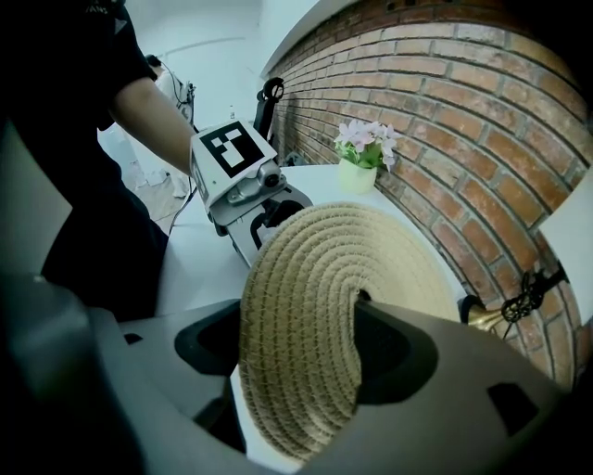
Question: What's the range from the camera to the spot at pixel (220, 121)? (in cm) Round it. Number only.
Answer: 137

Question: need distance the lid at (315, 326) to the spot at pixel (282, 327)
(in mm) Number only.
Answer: 24

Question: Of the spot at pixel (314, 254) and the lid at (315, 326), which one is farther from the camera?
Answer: spot at pixel (314, 254)

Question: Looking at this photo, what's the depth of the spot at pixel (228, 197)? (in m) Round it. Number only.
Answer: 0.14

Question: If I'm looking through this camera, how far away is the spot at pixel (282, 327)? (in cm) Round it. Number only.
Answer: 9

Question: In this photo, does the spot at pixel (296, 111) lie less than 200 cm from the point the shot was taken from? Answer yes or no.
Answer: yes

